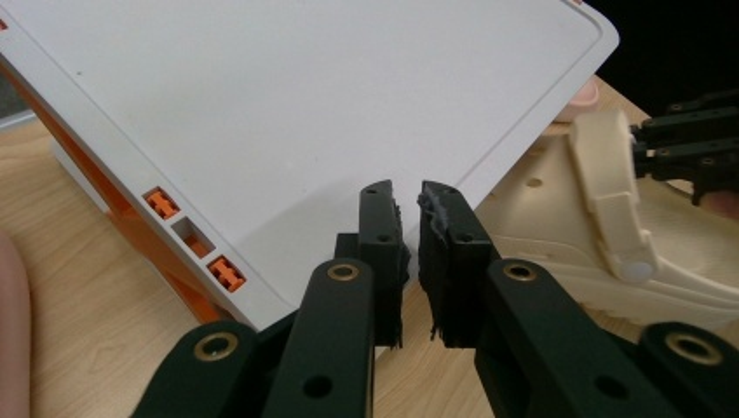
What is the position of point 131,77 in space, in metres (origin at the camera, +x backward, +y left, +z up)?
(-0.119, 0.076, 0.042)

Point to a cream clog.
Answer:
(612,229)

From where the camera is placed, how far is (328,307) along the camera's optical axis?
6.3cm

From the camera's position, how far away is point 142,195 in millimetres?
100

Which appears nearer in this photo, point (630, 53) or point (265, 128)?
point (265, 128)

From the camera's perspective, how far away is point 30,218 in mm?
251

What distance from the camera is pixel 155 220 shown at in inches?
3.86

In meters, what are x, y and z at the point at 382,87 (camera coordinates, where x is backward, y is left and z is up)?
(-0.144, -0.005, 0.046)

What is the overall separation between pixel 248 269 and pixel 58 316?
210mm

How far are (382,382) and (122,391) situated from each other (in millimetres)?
156

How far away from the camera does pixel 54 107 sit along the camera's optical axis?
0.106 meters

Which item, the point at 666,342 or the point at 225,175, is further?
the point at 225,175

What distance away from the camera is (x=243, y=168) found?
0.374ft

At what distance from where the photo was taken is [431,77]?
0.153m

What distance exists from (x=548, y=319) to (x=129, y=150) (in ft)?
0.364

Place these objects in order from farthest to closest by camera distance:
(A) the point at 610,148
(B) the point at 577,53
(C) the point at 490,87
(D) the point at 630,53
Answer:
(D) the point at 630,53
(A) the point at 610,148
(B) the point at 577,53
(C) the point at 490,87

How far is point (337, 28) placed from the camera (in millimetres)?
154

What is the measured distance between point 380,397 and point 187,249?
19.7cm
